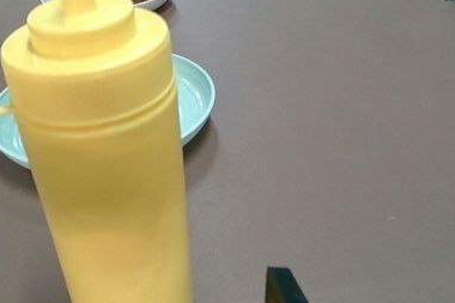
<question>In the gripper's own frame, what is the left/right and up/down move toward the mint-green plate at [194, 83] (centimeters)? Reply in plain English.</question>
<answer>To line the gripper up with the mint-green plate at [194, 83] in its own frame, it should move 4.2 centimeters to the right and 5.2 centimeters up.</answer>
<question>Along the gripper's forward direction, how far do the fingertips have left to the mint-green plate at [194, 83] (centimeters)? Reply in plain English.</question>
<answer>Counting only the direction the gripper points, the mint-green plate at [194, 83] is ahead of the jaw tips by 28.0 centimeters.</answer>
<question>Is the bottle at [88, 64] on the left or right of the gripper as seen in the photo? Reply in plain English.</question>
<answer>The bottle at [88, 64] lies to the gripper's left.</answer>
